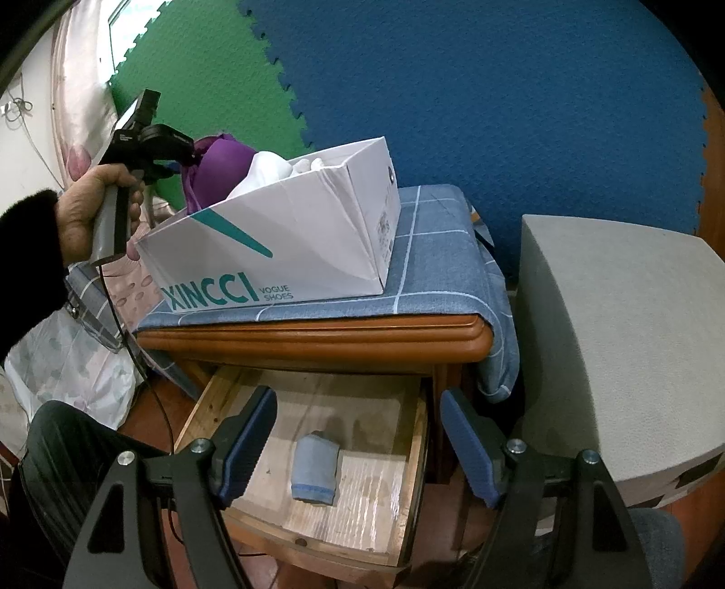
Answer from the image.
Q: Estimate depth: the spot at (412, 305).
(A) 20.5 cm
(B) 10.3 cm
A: A
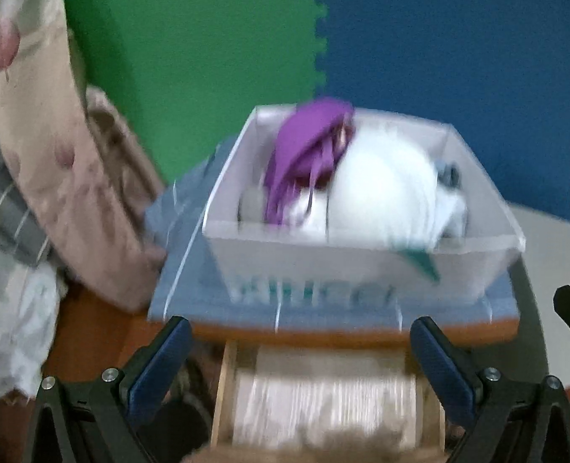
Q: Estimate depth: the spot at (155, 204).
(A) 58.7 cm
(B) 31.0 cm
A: A
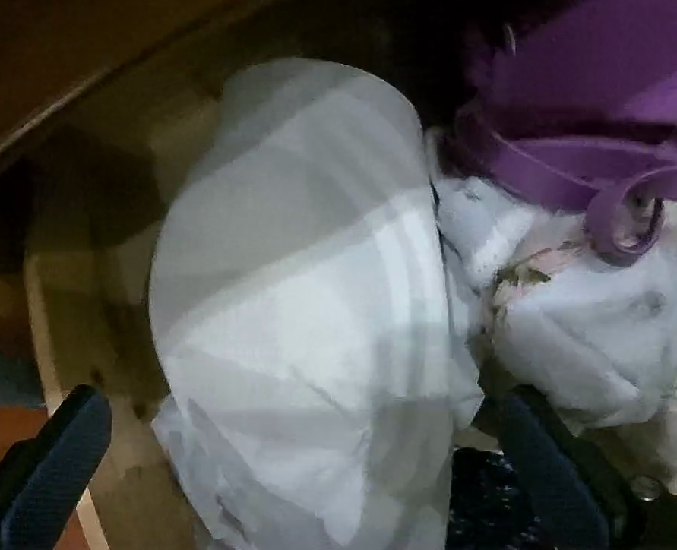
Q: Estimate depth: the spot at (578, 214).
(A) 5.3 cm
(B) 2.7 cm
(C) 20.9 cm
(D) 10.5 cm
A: D
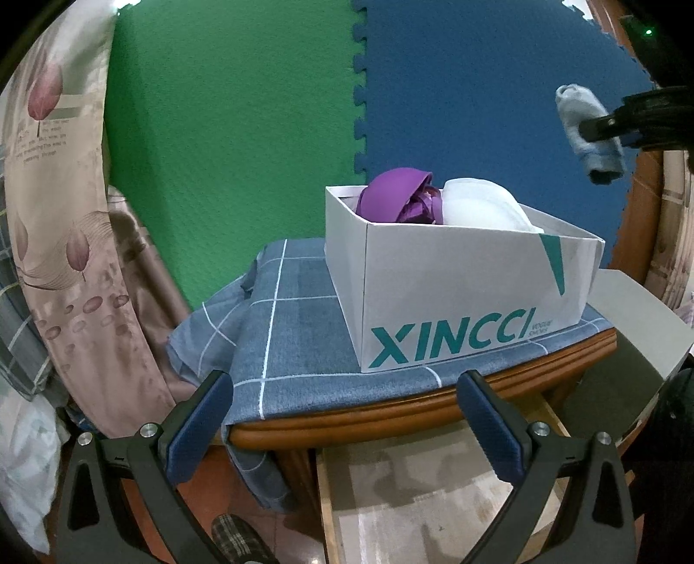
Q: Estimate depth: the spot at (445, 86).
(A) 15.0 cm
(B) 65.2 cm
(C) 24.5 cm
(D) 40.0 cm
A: D
